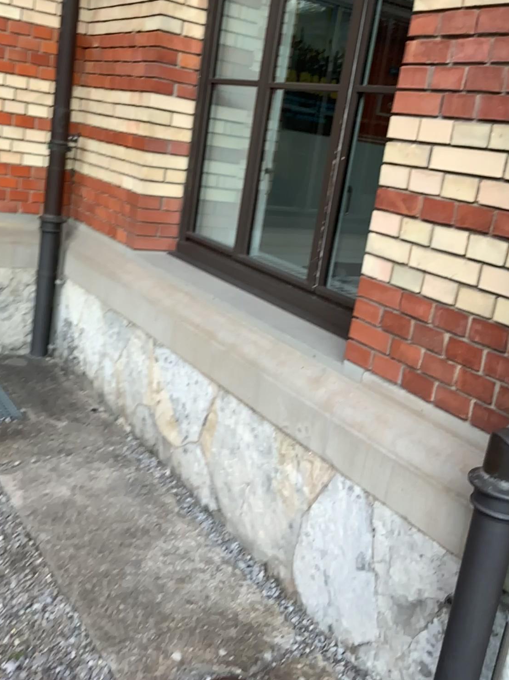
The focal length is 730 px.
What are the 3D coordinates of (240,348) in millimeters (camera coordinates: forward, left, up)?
(2791, 52, -34)

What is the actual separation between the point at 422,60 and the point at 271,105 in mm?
1176

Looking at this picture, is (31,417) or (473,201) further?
(31,417)

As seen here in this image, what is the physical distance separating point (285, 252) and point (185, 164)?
2.71 ft

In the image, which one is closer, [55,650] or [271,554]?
[55,650]

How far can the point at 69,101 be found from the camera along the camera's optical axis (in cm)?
420

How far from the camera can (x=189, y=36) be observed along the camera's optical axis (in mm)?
3469

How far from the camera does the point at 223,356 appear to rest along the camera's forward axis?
2.88 metres

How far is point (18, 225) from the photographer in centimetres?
423

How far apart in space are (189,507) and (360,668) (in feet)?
3.33

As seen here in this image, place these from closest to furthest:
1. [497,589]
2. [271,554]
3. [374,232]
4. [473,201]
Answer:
[497,589], [473,201], [374,232], [271,554]

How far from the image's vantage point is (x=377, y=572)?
2164 mm

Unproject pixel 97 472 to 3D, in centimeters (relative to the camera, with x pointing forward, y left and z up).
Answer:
(313, 67, -56)

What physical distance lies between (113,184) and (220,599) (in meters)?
2.44

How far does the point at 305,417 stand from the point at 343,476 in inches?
9.5

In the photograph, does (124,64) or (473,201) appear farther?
(124,64)

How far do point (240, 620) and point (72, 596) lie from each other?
536 millimetres

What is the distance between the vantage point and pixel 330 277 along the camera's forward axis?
9.53 ft

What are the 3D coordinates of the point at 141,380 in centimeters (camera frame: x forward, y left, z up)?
(353, 54, -19)

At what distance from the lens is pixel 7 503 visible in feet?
9.29

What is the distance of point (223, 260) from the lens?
3497mm

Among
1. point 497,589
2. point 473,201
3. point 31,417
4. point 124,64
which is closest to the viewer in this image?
point 497,589

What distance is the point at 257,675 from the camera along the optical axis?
2.14 m
